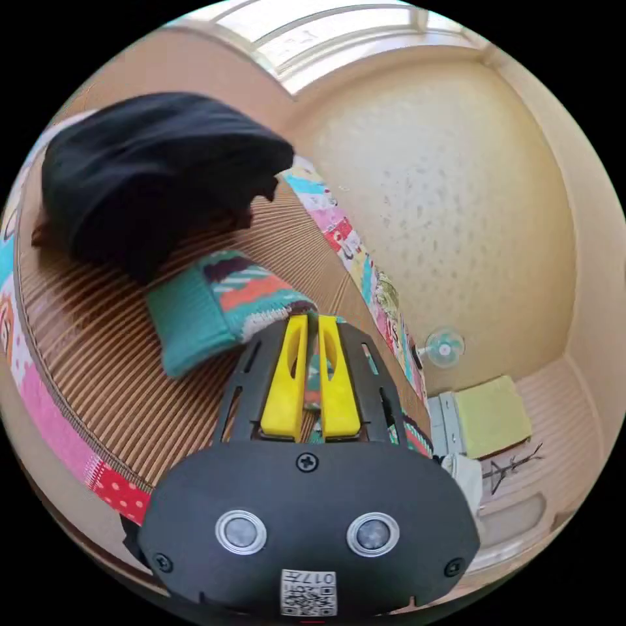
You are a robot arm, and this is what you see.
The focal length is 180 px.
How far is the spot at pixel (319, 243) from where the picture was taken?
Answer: 0.83 meters.
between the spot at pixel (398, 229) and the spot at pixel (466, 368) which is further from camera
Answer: The spot at pixel (466, 368).
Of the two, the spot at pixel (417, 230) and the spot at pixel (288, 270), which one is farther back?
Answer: The spot at pixel (417, 230).
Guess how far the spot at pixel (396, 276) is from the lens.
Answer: 1.80 meters.
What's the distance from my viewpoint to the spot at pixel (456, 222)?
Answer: 1.32 meters.
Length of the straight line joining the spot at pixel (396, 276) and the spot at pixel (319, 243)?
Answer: 1.27 meters.
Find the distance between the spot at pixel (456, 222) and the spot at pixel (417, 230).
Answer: 0.43 meters.
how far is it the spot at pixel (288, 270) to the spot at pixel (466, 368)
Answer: 2.92 meters.
